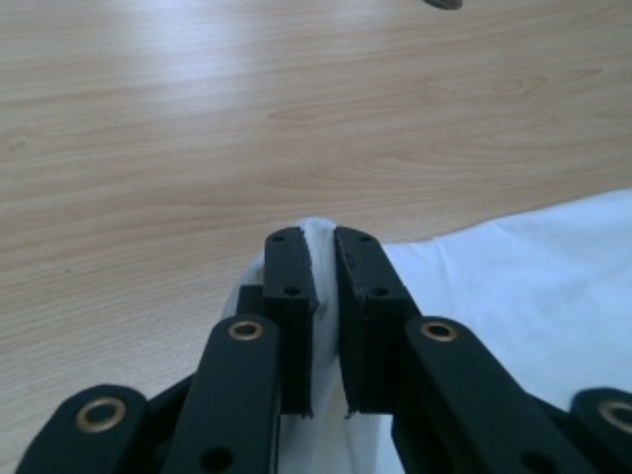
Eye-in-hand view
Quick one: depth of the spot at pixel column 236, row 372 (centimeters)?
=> 6.1 cm.
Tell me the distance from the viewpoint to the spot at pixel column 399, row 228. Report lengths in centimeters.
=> 26.2 cm.
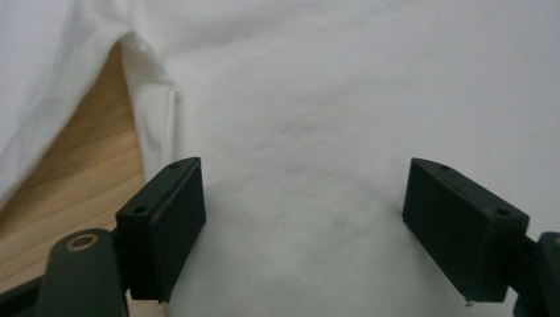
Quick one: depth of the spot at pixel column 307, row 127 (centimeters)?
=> 12.0 cm.
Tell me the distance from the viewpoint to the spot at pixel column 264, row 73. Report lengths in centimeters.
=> 13.6 cm.
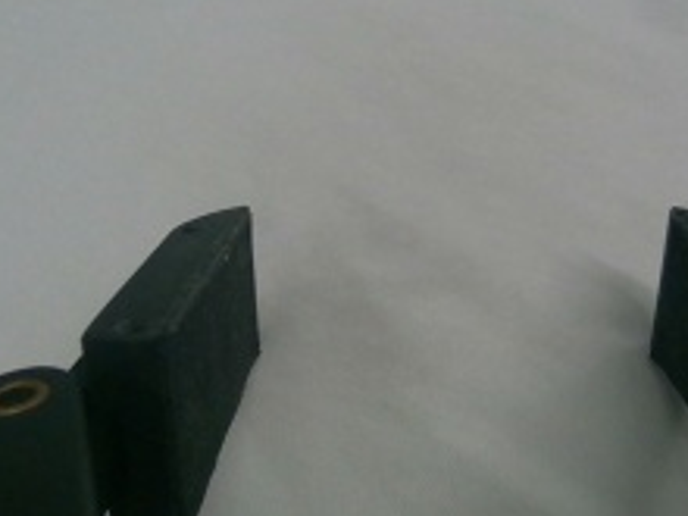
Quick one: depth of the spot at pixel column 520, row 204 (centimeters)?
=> 11.6 cm.
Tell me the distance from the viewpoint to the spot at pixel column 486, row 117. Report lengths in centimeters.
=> 12.5 cm.
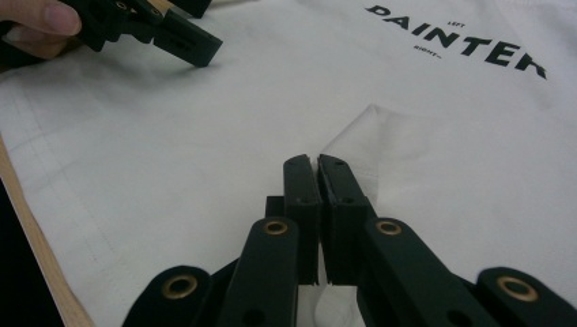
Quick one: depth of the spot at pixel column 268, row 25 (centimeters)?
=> 24.8 cm.
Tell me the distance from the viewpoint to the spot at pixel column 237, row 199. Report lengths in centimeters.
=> 14.5 cm.
